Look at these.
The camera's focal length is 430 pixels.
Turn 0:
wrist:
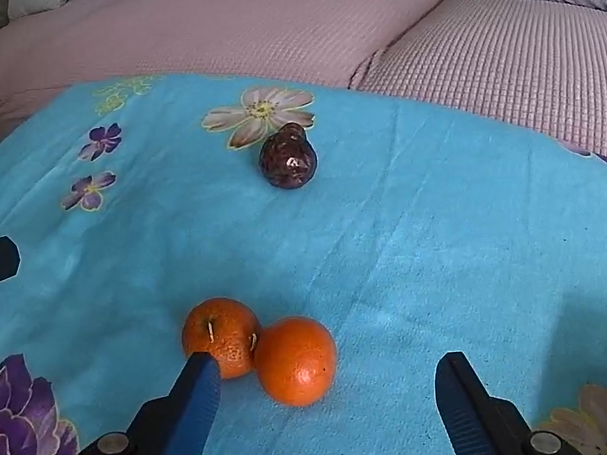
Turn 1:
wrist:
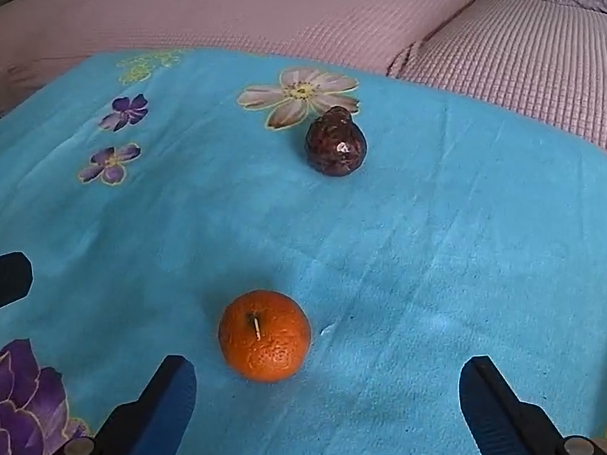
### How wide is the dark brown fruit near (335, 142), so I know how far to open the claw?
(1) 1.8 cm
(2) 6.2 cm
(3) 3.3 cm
(3) 3.3 cm

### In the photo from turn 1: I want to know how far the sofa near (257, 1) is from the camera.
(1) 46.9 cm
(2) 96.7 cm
(1) 46.9 cm

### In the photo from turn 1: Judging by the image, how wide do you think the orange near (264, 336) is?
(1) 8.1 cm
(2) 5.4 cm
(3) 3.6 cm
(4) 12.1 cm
(3) 3.6 cm

